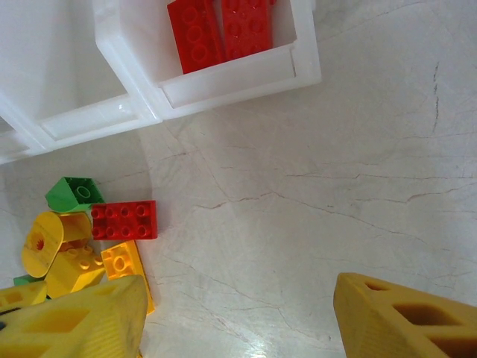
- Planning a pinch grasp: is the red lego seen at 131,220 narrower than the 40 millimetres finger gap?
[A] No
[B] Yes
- [B] Yes
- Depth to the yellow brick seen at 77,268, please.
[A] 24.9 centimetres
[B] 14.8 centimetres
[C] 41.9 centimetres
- [A] 24.9 centimetres
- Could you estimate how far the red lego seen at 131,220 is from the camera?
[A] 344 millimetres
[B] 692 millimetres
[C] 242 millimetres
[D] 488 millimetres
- [C] 242 millimetres
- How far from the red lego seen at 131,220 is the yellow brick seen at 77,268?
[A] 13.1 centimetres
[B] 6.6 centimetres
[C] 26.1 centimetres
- [B] 6.6 centimetres
